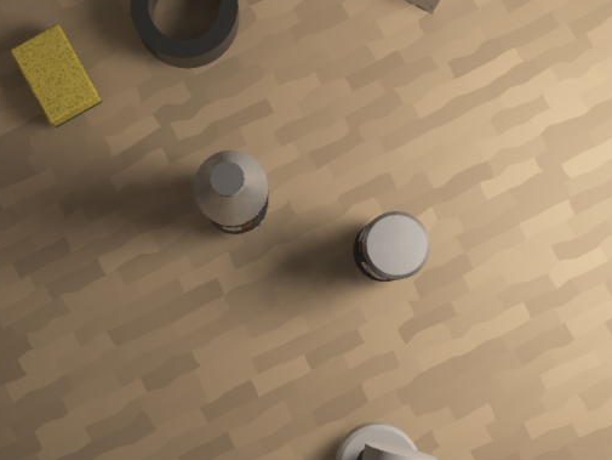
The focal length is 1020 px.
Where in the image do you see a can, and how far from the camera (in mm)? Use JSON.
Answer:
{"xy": [392, 246], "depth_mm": 988}

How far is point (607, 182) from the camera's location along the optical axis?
112.3 cm

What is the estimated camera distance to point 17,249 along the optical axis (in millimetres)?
1098

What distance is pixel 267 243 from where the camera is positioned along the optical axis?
43.58 inches

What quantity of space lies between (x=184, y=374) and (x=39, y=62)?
1.208ft

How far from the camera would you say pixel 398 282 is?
1.109 metres

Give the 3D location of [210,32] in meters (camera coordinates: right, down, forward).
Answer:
(-0.101, -0.208, 1.072)

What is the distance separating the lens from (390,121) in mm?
1120

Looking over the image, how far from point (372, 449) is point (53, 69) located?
0.518 m

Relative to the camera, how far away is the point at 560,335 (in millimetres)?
1110

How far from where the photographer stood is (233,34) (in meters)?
1.099

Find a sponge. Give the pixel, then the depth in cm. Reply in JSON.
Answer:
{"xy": [56, 75], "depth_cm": 107.9}

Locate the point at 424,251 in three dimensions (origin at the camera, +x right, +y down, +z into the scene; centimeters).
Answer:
(11.4, 2.1, 98.9)

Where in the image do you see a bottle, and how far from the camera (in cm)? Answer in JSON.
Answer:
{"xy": [232, 192], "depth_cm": 88.7}

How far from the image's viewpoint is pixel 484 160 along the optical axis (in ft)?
3.677

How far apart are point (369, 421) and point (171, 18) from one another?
48.8cm
